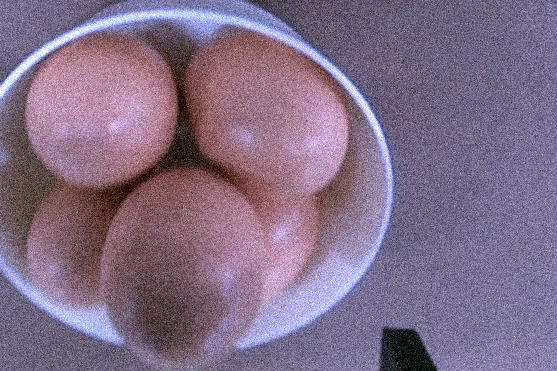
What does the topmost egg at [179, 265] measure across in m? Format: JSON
{"value_m": 0.043}
